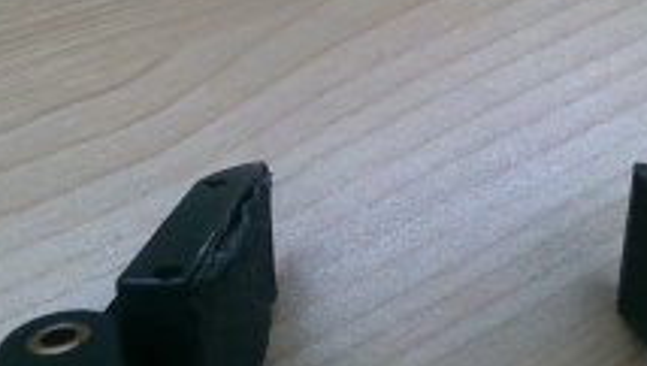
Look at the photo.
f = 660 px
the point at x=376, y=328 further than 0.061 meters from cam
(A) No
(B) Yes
B
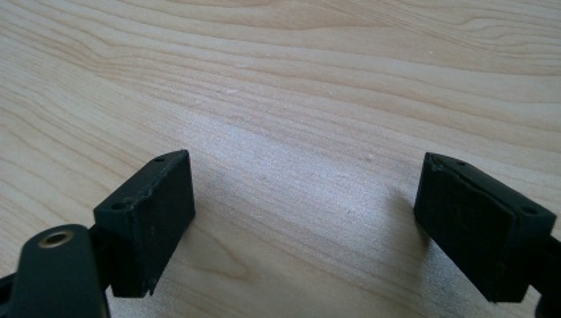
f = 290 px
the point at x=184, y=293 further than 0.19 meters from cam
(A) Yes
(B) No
B
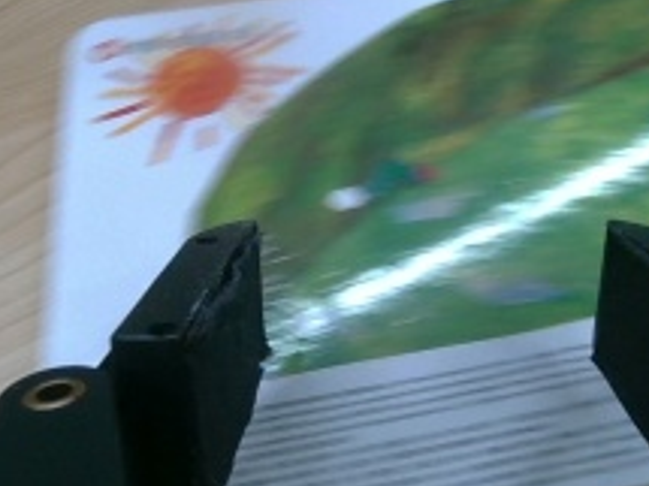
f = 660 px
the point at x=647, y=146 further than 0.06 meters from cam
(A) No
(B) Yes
B
